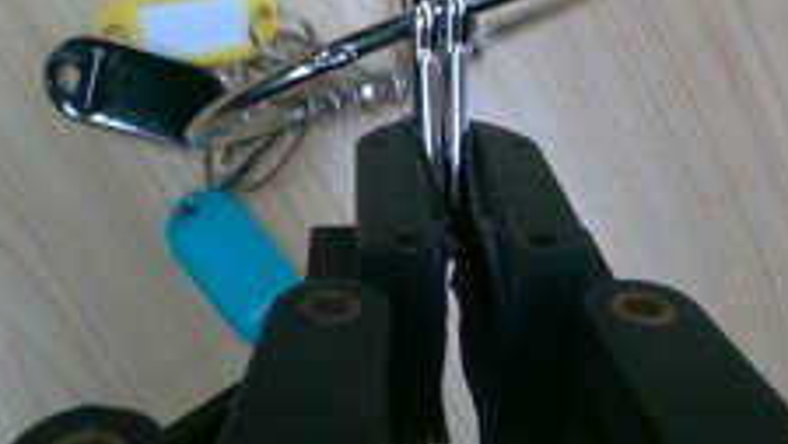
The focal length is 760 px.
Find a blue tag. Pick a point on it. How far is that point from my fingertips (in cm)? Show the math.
Where the fingertips would meet: at (433, 180), depth ~ 11.2 cm
Blue tag: at (229, 253), depth ~ 19.5 cm
Forward = object depth - fingertip depth = 19.5 - 11.2 = 8.3 cm
Right of the fingertips ~ -4.6 cm
Down from the fingertips ~ 2.4 cm
Straight-line distance = sqrt(forward**2 + right**2 + down**2) = sqrt(8.3**2 + (-4.6)**2 + 2.4**2) = 9.8 cm
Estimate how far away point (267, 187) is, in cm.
20.1
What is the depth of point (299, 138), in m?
0.20
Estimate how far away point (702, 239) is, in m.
0.21
